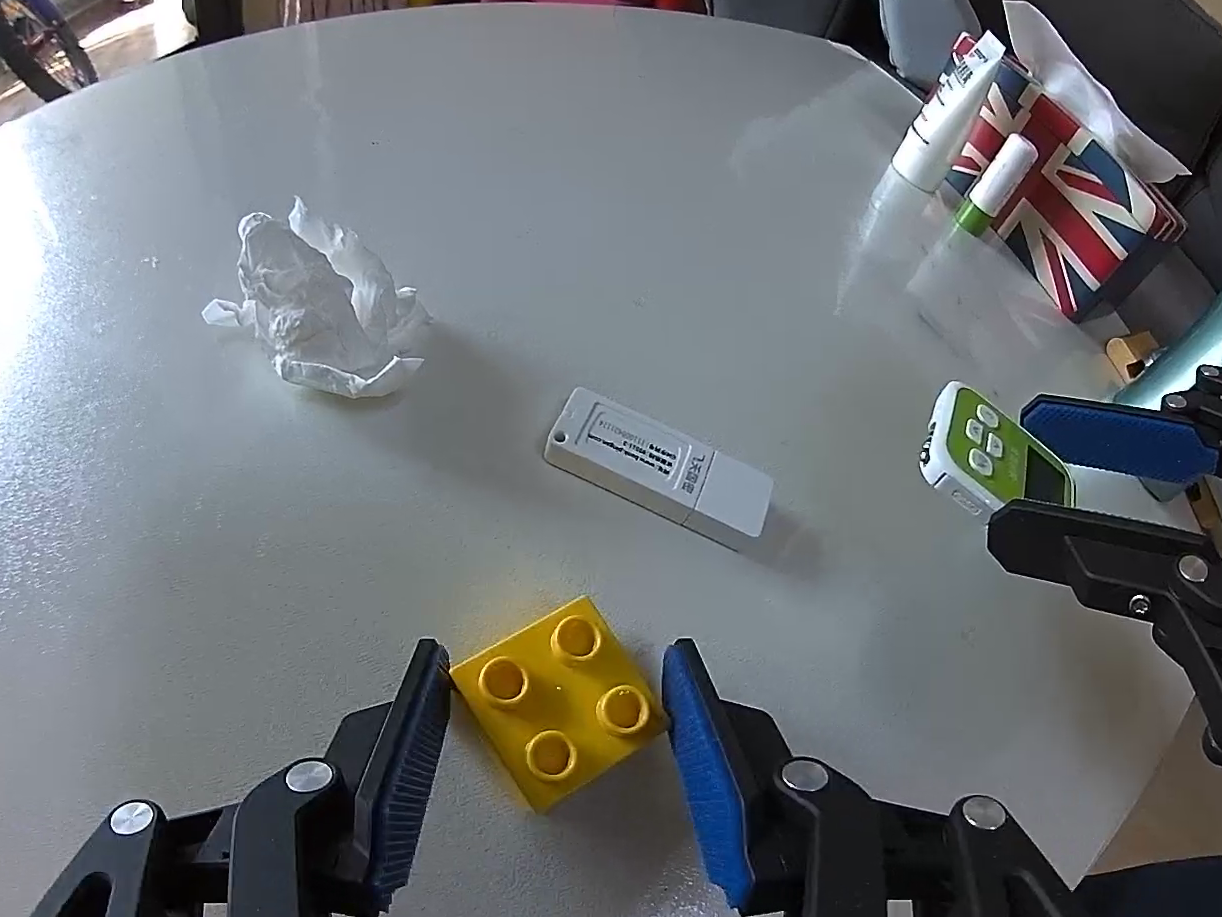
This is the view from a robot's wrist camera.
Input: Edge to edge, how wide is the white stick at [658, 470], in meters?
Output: 0.022m
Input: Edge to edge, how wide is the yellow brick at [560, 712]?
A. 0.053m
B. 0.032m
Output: B. 0.032m
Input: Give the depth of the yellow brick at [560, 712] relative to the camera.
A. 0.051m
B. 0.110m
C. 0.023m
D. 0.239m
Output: B. 0.110m
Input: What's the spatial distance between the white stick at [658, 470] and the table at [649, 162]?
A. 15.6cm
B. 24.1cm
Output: A. 15.6cm
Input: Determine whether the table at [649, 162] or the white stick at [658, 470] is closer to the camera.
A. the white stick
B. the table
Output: A. the white stick
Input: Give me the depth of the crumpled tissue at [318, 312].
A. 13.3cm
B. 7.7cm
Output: A. 13.3cm
